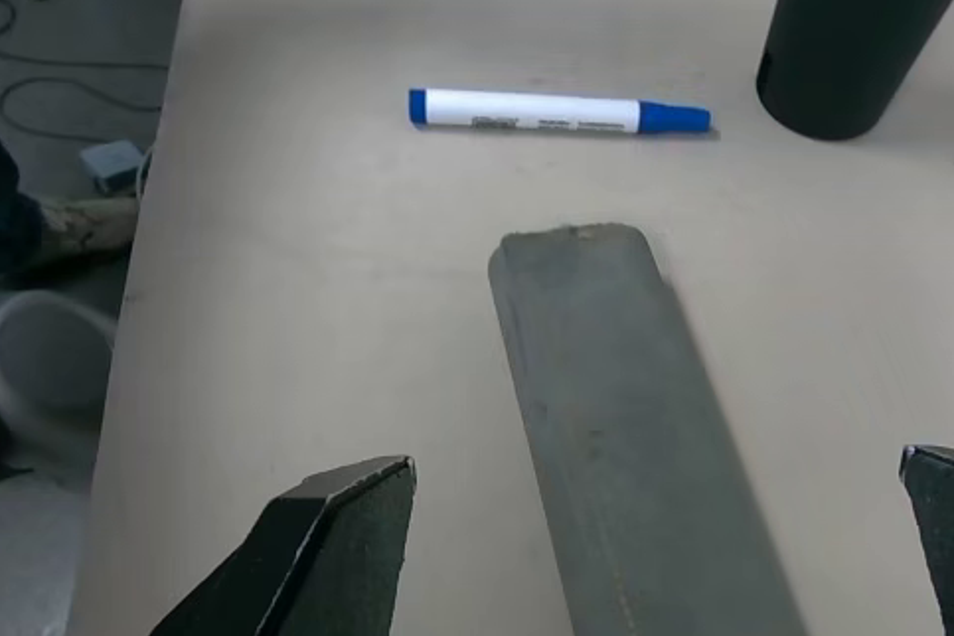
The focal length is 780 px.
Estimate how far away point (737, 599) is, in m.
0.216
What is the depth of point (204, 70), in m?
0.315
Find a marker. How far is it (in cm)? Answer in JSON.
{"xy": [431, 107], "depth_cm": 30.3}
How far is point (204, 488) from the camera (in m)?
0.228
